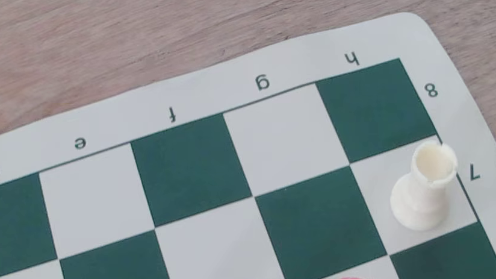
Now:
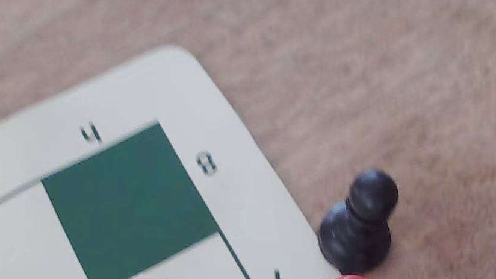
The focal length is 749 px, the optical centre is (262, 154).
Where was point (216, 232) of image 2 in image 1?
[435, 134]
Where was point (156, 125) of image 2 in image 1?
[398, 61]
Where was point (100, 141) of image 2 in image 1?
[359, 65]
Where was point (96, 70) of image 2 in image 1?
[355, 18]
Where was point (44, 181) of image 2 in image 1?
[317, 84]
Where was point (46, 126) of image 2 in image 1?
[319, 49]
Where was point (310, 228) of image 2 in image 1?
[495, 142]
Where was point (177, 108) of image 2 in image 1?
[413, 53]
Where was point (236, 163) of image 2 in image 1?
[450, 93]
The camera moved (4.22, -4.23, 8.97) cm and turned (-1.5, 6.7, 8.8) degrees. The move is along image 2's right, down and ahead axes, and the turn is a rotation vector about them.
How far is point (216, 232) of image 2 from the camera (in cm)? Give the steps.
In image 1: (435, 134)
Lens distortion: small
Without the rotation = (435, 134) rotated by (1.5, -6.7, -8.8) degrees = (339, 96)
Shift in y = 96 - 232 = -136 px
Pixels from centre = 96 - 154 = -58 px
Depth = (focal length × move down - pixels from centre × move ahead) / shift = (749 × (-4.23) - (-58) × 8.97) / (-136) = (-3168.27 - (-520.26)) / (-136) = -2648.01 / (-136) = 19.5 cm
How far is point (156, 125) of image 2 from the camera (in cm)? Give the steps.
In image 1: (398, 61)
Lens distortion: small
Without the rotation = (398, 61) rotated by (1.5, -6.7, -8.8) degrees = (293, 30)
Shift in x = 293 - 156 = 137 px
Pixels from centre = 293 - 262 = 31 px
Depth = (focal length × move right - pixels from centre × move ahead) / shift = (749 × 4.22 - 31 × 8.97) / 137 = (3160.78 - 278.07) / 137 = 2882.71 / 137 = 21.0 cm
